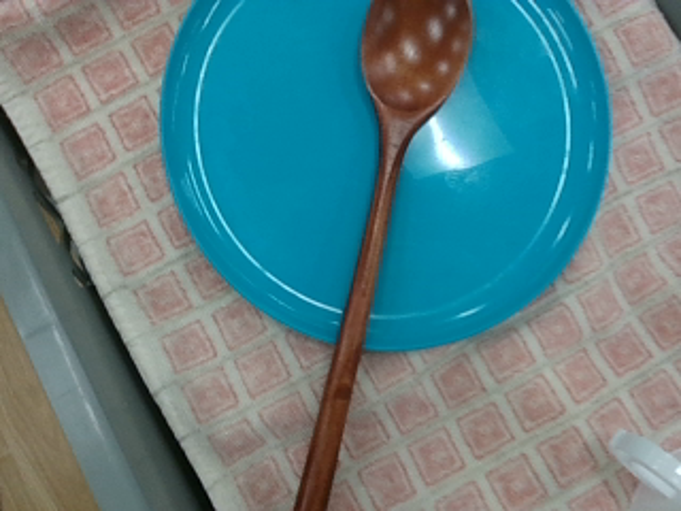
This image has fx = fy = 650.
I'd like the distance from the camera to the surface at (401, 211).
26cm

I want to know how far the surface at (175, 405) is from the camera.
26cm

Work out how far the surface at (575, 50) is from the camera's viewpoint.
26cm

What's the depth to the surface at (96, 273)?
26cm

